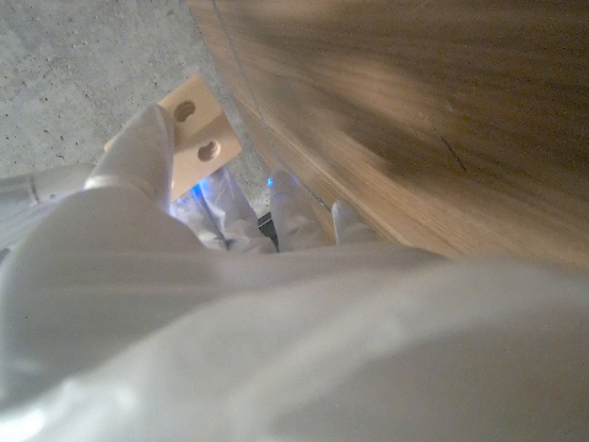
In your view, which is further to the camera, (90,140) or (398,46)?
(90,140)

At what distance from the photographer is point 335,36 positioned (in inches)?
7.41

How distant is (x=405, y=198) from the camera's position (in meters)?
0.225

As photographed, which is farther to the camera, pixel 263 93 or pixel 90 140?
pixel 90 140

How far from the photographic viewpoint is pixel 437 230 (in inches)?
8.27

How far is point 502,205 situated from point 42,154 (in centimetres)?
76.1

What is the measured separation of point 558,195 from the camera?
0.124m

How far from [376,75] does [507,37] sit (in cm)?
7.5

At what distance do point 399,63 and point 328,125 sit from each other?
119 mm

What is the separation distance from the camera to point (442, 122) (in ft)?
0.501

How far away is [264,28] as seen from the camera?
0.277m

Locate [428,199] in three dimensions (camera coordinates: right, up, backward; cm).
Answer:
(8.7, 1.3, -20.0)

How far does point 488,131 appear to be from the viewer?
0.439 ft

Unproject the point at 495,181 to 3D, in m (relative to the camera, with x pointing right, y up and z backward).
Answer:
(0.092, 0.017, -0.146)

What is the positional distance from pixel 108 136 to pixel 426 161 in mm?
653

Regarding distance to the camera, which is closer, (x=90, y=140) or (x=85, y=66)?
(x=85, y=66)

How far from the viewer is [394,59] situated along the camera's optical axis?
0.156 meters

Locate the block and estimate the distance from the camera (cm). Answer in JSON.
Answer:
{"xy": [192, 117], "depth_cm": 12.9}
